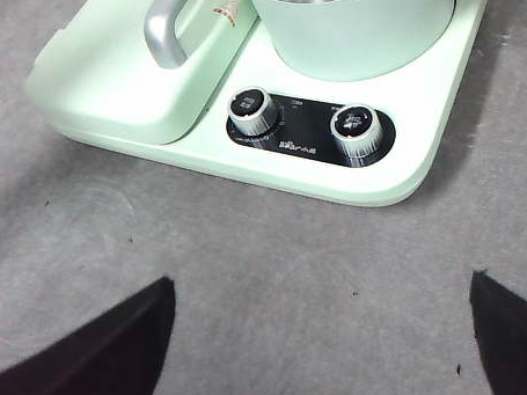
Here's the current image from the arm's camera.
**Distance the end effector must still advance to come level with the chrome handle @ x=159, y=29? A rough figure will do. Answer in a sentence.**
Along where the gripper points, the separation between its tips and the chrome handle @ x=159, y=29 is 29 cm.

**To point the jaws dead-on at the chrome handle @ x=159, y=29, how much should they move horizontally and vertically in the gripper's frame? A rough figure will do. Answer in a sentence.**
In the tool frame, pointing the fingers straight at the chrome handle @ x=159, y=29 calls for a shift of 12 cm to the left and 3 cm up.

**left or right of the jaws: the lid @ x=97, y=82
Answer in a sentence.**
In the photo, the lid @ x=97, y=82 is found to the left of the gripper.

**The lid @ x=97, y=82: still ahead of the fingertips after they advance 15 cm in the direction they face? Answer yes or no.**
Yes.

